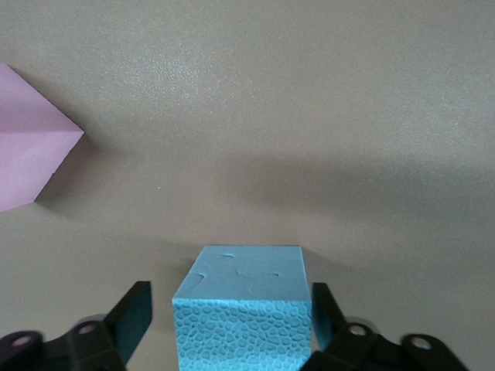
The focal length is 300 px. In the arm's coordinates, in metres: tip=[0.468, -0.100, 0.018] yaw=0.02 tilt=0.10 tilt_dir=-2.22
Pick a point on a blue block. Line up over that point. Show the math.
Blue block: at (244, 310)
Where the gripper would land: (231, 302)
Gap right in the image ~ 0.010 m
Gap up in the image ~ 0.017 m, ignoring height (the point only appears below the landing spot because of the viewpoint)
Image right, in the arm's axes = (cos(yaw), sin(yaw)) = (cos(0.02), sin(0.02)) = (1.000, 0.020)
Image up, in the arm's axes = (-sin(yaw), cos(yaw)) = (-0.020, 1.000)
Move = gap right * image right + gap up * image up = 0.010 * (1.000, 0.020) + 0.017 * (-0.020, 1.000) = (0.010, 0.017) m
Target = tip + move = (0.468, -0.100) + (0.010, 0.017) = (0.478, -0.083) m
Length of the move = sqrt(0.010**2 + 0.017**2) = 0.01972 m
Lined up to begin with (within 0.02 m)? 0.01972 < 0.02, so yes
